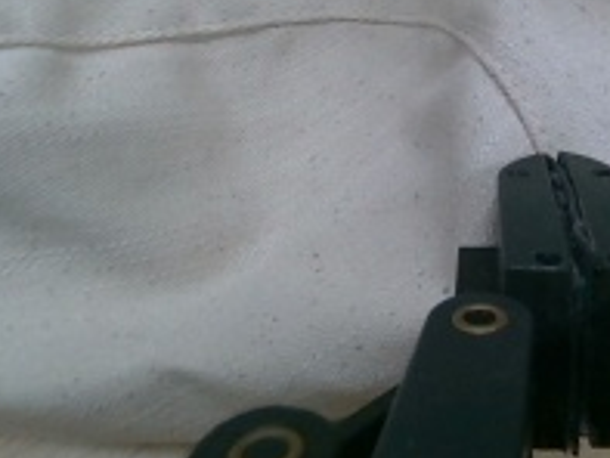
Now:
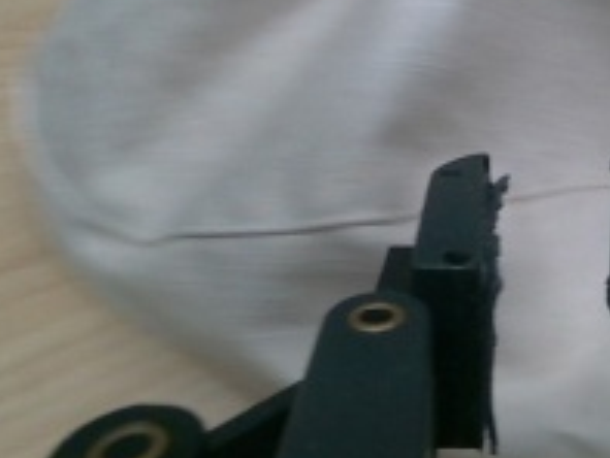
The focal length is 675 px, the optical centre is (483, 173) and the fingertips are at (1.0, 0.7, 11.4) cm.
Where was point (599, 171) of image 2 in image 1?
[313, 0]
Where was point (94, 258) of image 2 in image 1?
out of view
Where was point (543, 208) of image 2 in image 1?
[228, 52]
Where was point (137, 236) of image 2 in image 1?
out of view
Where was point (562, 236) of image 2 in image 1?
[254, 89]
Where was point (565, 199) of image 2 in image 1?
[262, 38]
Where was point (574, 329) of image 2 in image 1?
[258, 215]
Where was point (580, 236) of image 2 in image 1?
[283, 89]
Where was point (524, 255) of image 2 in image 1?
[197, 113]
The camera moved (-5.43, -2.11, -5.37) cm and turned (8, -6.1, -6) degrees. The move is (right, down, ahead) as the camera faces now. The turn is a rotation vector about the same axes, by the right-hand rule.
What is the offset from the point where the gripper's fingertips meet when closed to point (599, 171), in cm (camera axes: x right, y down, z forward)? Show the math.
Match in image 1: (313, 0)
Lens distortion: small
Corrected for the turn = (313, 0) rotated by (-8, 6.1, 6) degrees = (404, 88)
Parallax in x = 404 - 599 = -195 px
Pixels from centre = 404 - 483 = -79 px
Depth = (focal length * move right - pixels from centre * move ahead) / parallax = (675 * (-5.43) - (-79) * (-5.37)) / (-195) = (-3665.25 - 424.23) / (-195) = -4089.48 / (-195) = 21.0 cm
Right of the camera = (x - centre x) * depth / focal length = (599 - 483) * 21.0 / 675 = 3.6 cm
Down from the camera = (y - centre y) * depth / focal length = (171 - 173) * 21.0 / 675 = -0.1 cm
Offset = (right, down, depth) - fingertips = (3.6, -0.1, 21.0) - (1.0, 0.7, 11.4) = (2.6, -0.8, 9.6) cm
Between the fingers? no
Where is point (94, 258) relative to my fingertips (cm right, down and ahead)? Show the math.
Match in image 1: out of view, so can't triangulate
Depth by eye ≈ 18.1 cm
Right of the camera = (x - centre x) * depth / focal length = (94 - 483) * 18.1 / 675 = -10.4 cm
Down from the camera = (y - centre y) * depth / focal length = (258 - 173) * 18.1 / 675 = 2.3 cm
Offset = (right, down, depth) - fingertips = (-10.4, 2.3, 18.1) - (1.0, 0.7, 11.4) = (-11.4, 1.6, 6.7) cm
Between the fingers? no
